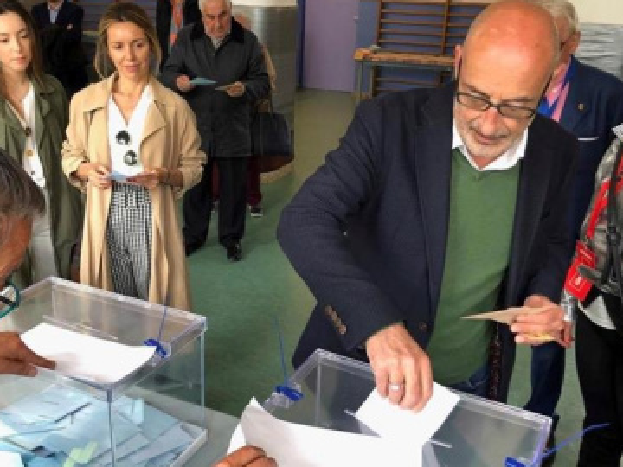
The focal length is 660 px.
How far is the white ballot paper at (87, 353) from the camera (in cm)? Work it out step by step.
Edge pixels: (20, 334), (147, 362)
Real size ≈ 27.8 cm
Size in the image = √((147 − 20)² + (362 − 334)²) = 130 px
Distance from the camera = focal length × real size / size in the image = 660 × 27.8 / 130 = 141.1 cm
